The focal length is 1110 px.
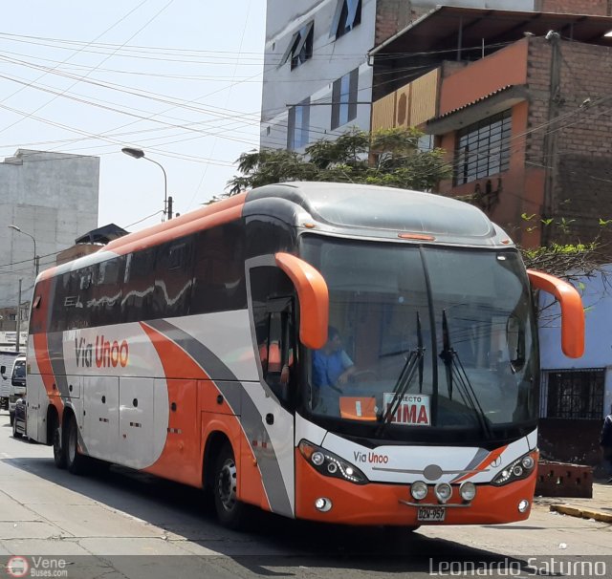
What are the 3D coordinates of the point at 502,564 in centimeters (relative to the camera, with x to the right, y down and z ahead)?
(186, 260, 1054)

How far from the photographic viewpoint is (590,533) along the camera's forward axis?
1385 cm

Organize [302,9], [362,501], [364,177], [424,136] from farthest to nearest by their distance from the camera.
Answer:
1. [302,9]
2. [424,136]
3. [364,177]
4. [362,501]

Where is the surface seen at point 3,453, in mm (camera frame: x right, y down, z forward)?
(-6105, 3308, 22438)

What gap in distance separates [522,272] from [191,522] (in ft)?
15.7

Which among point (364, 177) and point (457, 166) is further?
point (457, 166)

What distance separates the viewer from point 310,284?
29.8 ft

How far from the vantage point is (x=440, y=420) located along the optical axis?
33.1 ft

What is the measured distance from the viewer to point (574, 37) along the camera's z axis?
31.0m

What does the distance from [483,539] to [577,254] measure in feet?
24.1

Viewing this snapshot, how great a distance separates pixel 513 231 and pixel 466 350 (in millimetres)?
15915

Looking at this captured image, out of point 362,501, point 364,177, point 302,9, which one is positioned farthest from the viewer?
point 302,9

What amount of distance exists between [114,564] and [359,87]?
93.9 ft

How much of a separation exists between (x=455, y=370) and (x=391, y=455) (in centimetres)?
102

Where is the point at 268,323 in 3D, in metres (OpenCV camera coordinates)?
(-0.37, 0.33, 10.84)

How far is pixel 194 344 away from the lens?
13031 millimetres

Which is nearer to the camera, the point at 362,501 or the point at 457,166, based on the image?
the point at 362,501

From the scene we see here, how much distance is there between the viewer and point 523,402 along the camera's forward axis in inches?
415

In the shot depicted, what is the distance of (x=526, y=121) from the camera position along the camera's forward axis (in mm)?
25781

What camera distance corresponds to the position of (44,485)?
1606 centimetres

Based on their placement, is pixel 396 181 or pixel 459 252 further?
pixel 396 181

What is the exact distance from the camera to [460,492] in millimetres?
10094

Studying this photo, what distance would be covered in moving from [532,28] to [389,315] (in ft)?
76.1
